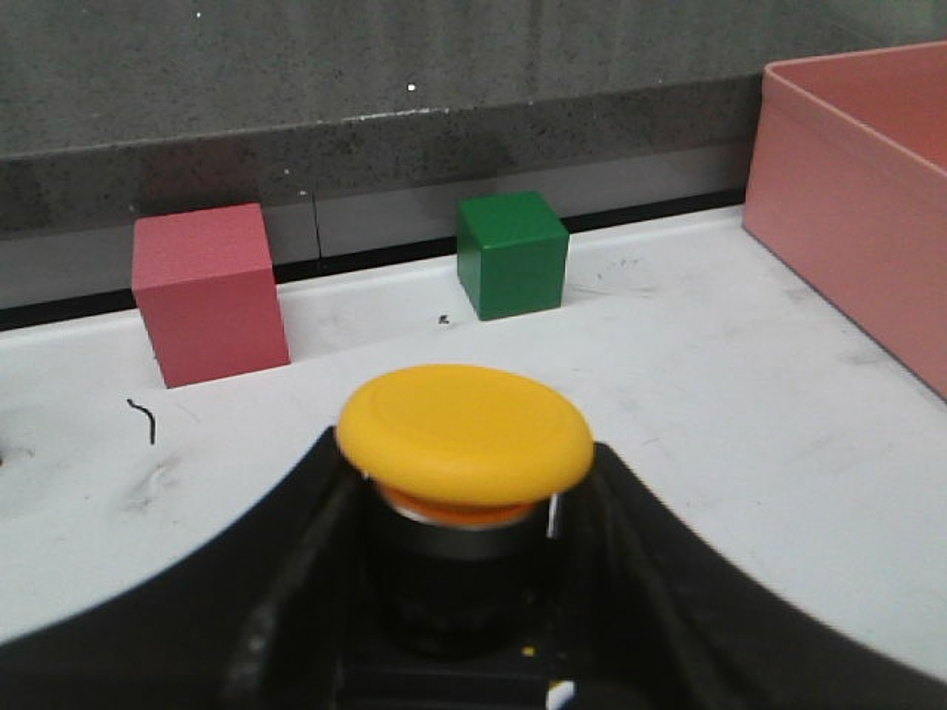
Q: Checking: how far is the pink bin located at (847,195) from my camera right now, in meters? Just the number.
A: 0.379
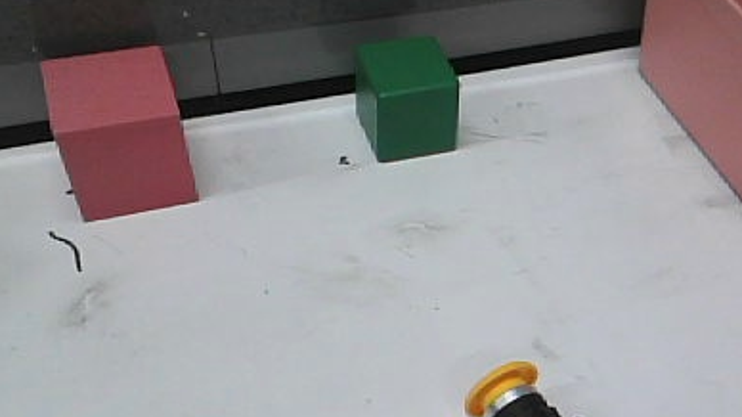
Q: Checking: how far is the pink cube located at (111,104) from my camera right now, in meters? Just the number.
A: 0.465
